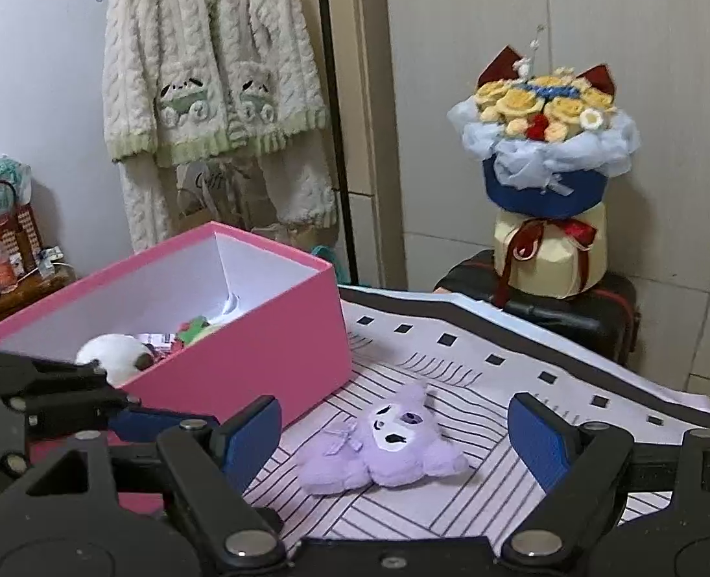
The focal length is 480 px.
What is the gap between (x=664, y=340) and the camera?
829 mm

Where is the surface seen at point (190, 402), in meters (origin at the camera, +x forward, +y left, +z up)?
(0.304, 0.111, -0.075)

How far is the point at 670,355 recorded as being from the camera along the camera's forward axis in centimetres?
83.4

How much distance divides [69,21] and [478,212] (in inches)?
55.56

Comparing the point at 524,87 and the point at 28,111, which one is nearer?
the point at 524,87

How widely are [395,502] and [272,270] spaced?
236 mm

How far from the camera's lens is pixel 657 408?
35.9cm

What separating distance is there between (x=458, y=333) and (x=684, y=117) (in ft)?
1.95

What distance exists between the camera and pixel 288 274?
0.42m

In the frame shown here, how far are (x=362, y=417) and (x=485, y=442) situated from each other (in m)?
0.09

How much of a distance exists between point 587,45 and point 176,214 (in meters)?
1.03

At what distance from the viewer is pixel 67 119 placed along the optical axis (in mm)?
1324

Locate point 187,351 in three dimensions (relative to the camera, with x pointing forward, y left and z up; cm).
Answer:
(29.4, 10.7, -4.0)

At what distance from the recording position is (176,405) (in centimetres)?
29.6

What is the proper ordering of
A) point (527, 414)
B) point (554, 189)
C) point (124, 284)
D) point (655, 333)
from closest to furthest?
1. point (527, 414)
2. point (124, 284)
3. point (554, 189)
4. point (655, 333)

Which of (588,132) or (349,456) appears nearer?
(349,456)

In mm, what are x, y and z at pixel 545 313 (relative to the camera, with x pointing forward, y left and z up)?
(730, -303, -39)

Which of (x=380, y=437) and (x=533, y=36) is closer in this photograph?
(x=380, y=437)

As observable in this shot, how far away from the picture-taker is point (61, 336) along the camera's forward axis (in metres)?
0.41

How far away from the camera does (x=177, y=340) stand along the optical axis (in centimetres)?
41.8

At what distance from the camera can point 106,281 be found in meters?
0.43

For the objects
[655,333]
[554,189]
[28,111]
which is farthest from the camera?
[28,111]

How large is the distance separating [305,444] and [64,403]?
0.22 metres
